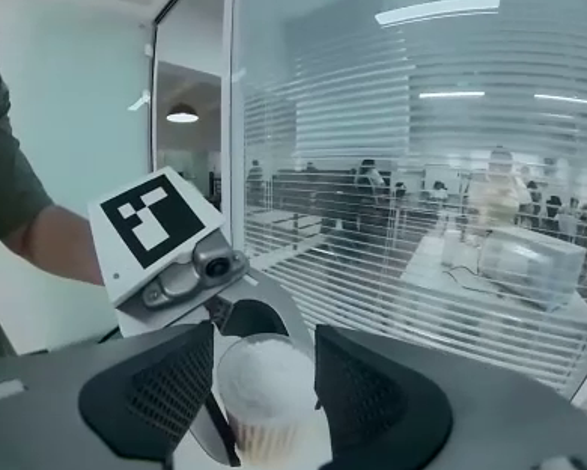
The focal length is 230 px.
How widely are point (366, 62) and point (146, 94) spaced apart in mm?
1469

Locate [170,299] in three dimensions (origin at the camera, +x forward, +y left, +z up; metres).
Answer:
(0.132, 0.078, -0.043)

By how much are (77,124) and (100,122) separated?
144 millimetres

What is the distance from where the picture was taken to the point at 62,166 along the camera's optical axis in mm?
920

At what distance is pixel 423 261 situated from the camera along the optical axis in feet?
1.547

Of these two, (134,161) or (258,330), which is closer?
(258,330)

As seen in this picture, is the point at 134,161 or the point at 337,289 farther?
the point at 134,161

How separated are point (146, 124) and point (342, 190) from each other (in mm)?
1436

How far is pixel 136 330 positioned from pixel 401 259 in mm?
514

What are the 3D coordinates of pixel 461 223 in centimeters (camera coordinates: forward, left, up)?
(41.1, -33.8, 1.7)

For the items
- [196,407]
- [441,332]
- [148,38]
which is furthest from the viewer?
[148,38]

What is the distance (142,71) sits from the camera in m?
1.093

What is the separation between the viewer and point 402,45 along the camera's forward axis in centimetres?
38.6

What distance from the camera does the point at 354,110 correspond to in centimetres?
49.6

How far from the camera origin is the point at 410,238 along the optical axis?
0.483m

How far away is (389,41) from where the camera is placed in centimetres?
39.8

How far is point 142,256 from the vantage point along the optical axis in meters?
0.119

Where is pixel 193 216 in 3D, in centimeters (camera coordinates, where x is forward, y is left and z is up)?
(14.9, 7.0, 1.3)

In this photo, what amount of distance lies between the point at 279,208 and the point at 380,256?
1.079 ft

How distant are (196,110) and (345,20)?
1327 millimetres

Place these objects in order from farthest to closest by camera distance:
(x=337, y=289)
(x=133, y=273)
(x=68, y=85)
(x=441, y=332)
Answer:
1. (x=68, y=85)
2. (x=337, y=289)
3. (x=441, y=332)
4. (x=133, y=273)

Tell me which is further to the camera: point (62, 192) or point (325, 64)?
point (62, 192)

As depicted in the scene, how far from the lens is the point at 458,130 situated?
37.7 centimetres
